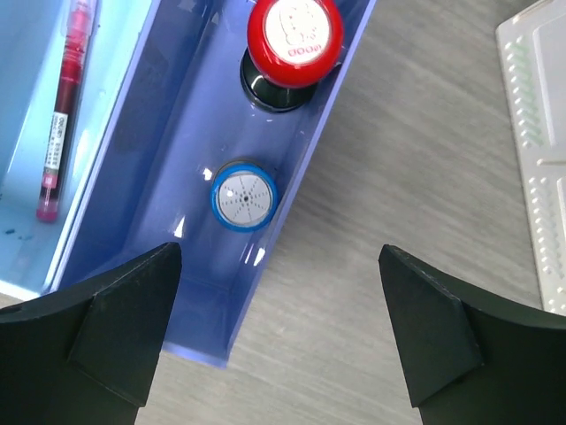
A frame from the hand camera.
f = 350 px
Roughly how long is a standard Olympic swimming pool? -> 50 metres
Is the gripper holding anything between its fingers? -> No, nothing.
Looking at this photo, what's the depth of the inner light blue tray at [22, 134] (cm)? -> approximately 18.9 cm
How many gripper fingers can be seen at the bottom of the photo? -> There are two gripper fingers.
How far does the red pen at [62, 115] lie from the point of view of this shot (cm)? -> approximately 18.4 cm
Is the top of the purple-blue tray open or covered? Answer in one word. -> Open
